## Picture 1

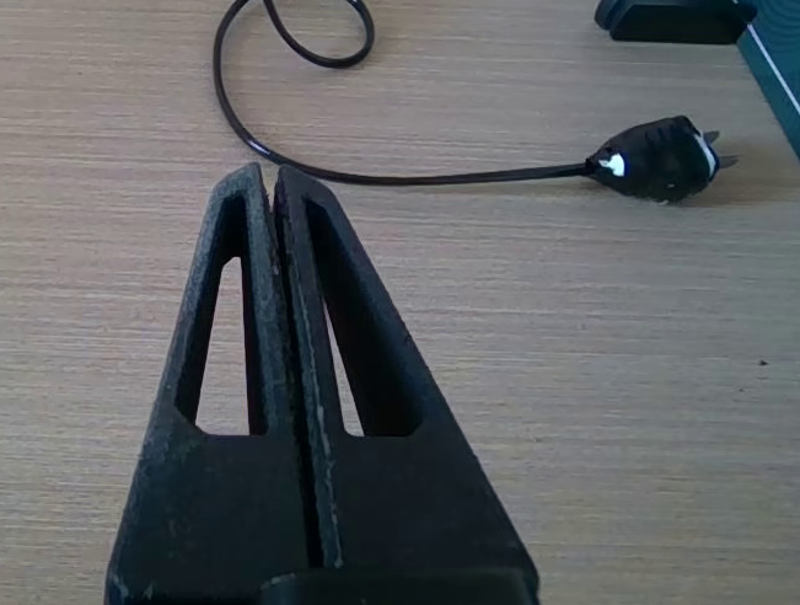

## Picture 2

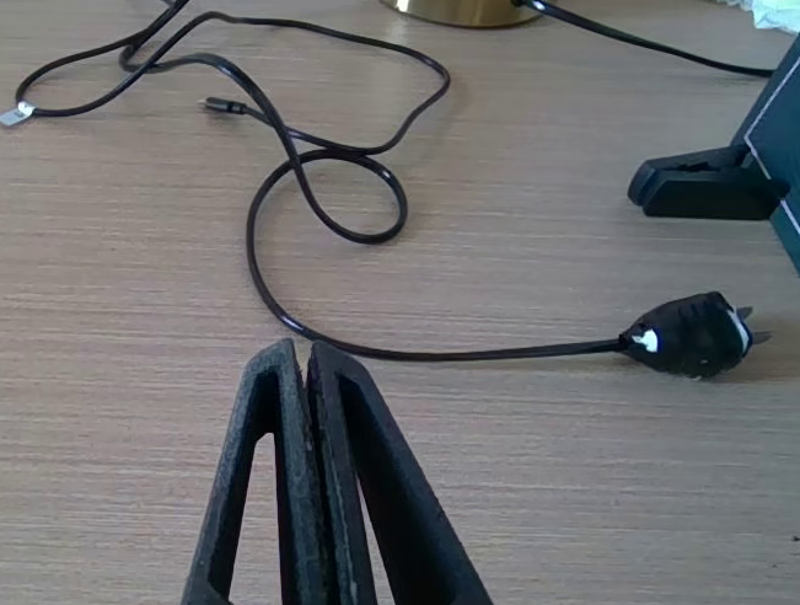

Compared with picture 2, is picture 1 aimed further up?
No
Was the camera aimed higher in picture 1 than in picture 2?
No
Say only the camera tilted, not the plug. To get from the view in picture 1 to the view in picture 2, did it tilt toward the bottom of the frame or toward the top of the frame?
Toward the top of the frame
